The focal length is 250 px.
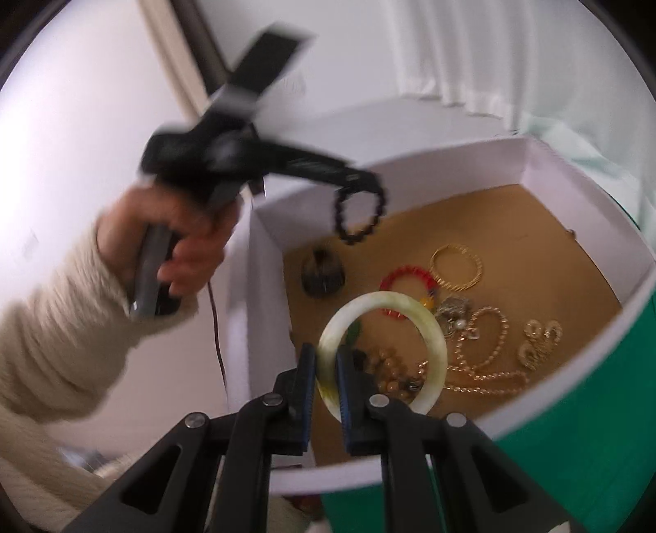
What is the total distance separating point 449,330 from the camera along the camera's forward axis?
0.763 feet

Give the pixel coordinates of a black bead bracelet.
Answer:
(361, 213)

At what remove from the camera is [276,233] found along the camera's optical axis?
13.74 inches

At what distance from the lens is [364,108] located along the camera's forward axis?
749 millimetres

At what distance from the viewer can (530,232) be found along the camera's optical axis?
0.876ft

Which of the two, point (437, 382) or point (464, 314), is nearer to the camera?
point (437, 382)

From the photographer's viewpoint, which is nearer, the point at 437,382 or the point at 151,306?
the point at 437,382

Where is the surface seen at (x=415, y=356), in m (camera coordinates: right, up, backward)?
(0.089, -0.072, -0.228)

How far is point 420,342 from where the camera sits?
0.23 metres

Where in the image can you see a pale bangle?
(434, 345)

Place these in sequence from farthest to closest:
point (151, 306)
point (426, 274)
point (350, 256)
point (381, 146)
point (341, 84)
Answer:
point (341, 84) > point (381, 146) > point (350, 256) > point (426, 274) > point (151, 306)

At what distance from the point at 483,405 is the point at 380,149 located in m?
0.54

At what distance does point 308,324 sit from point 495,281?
22.7cm

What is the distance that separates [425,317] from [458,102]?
885 millimetres

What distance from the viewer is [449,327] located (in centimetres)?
23.4

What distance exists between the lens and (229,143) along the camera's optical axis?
108 millimetres

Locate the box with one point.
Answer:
(533, 164)

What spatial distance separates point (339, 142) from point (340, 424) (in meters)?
0.64

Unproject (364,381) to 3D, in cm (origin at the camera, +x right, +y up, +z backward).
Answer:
(1.5, -3.7, -8.9)

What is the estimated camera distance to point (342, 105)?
2.685 feet
